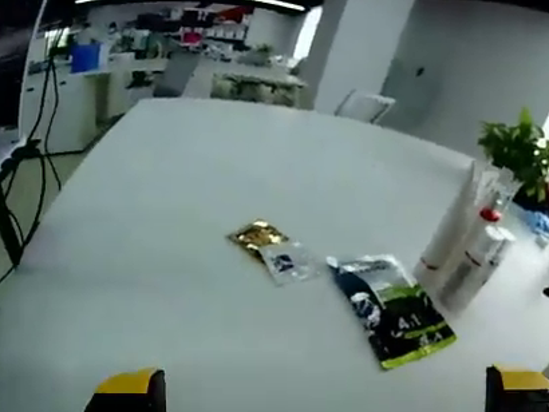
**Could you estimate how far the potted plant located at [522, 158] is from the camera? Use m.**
It's 0.735 m away.

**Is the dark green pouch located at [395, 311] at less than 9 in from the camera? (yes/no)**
no

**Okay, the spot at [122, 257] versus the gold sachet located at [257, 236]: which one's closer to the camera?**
The spot at [122, 257] is nearer.

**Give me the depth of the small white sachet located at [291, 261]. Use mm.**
Maybe 337 mm.

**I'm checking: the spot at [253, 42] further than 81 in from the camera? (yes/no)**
yes

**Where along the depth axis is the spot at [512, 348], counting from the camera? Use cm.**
Roughly 24.8 cm from the viewpoint.

